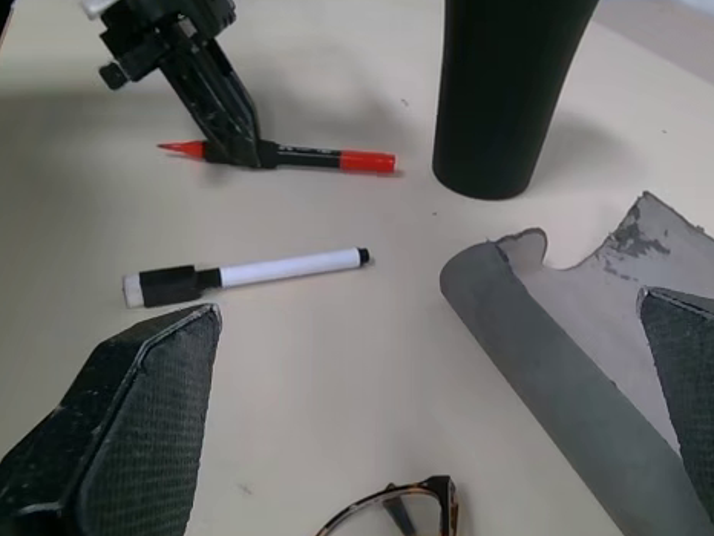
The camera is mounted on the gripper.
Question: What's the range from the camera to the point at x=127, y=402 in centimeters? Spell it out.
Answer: Seven centimetres.

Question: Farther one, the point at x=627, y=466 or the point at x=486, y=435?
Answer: The point at x=486, y=435.

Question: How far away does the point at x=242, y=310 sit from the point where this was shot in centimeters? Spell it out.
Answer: Twenty-seven centimetres.

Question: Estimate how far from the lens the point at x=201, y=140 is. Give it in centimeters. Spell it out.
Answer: Thirty-seven centimetres.

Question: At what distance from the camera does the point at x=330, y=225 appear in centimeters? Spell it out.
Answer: Thirty-two centimetres.

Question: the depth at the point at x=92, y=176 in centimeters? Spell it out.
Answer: Thirty-five centimetres.

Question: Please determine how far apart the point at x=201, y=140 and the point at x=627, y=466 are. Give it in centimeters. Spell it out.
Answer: Twenty-nine centimetres.

